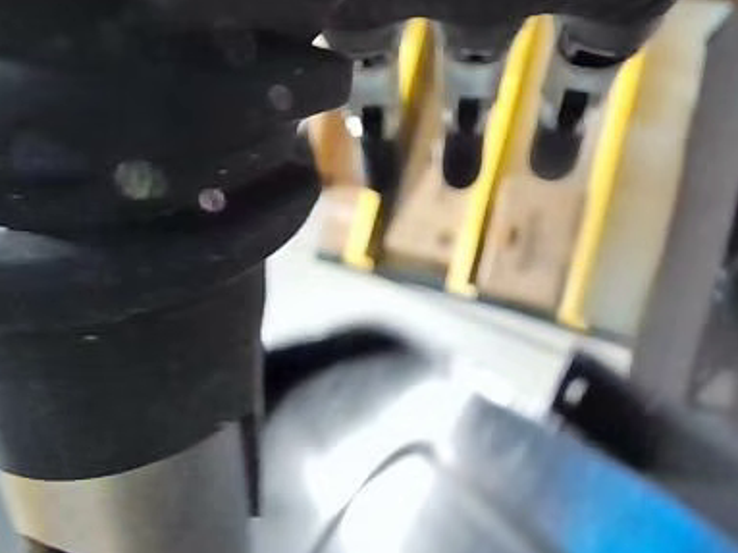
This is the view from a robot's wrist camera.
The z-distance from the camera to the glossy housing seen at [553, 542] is fourteen centimetres.
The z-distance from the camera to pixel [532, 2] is ten centimetres.
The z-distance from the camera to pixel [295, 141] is eight centimetres.
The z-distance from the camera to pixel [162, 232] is six centimetres.
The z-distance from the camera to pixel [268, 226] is seven centimetres.
